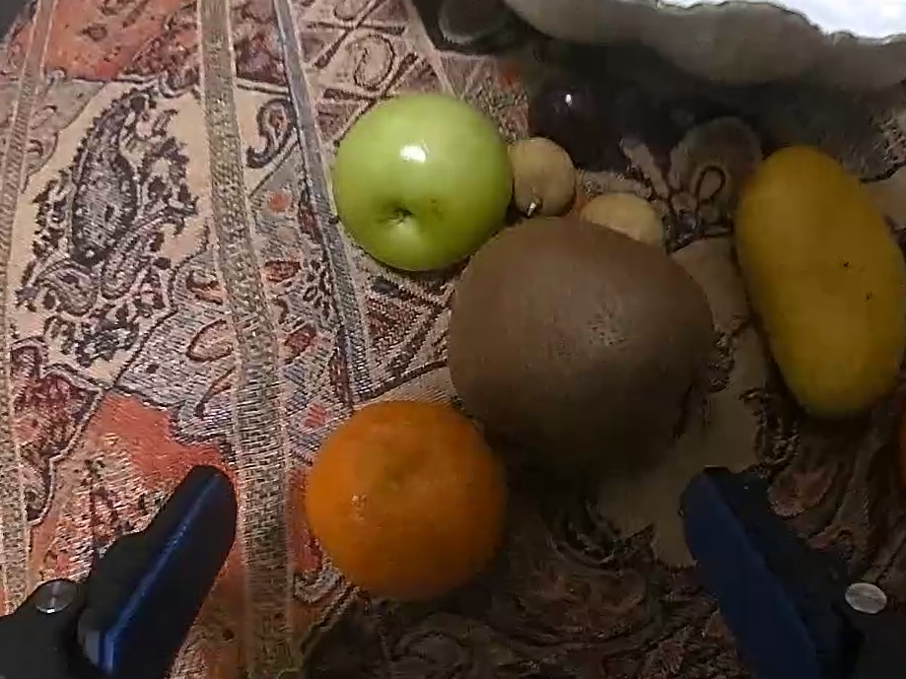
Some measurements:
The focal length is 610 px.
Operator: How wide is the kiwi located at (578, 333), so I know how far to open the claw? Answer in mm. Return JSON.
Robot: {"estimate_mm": 58}
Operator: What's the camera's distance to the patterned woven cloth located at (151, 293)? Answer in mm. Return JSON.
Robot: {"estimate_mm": 178}
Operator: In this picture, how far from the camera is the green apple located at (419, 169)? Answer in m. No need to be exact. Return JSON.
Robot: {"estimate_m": 0.14}
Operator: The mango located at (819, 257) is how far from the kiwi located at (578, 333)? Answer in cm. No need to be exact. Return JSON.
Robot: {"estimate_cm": 7}
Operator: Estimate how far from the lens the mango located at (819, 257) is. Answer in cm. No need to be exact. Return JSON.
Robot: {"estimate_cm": 13}
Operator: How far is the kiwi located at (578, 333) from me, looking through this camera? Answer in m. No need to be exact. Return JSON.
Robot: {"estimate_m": 0.12}
